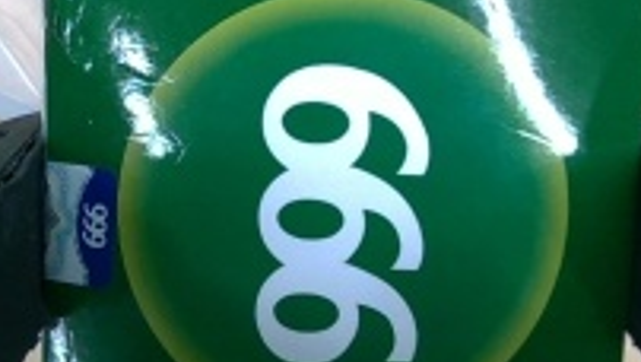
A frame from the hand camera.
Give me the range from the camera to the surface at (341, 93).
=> ~73 millimetres
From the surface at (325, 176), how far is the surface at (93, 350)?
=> ~33 millimetres
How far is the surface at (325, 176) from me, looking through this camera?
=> ~75 millimetres
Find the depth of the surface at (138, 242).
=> ~77 millimetres
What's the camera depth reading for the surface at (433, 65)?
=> ~74 millimetres
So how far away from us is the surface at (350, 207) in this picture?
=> ~76 millimetres
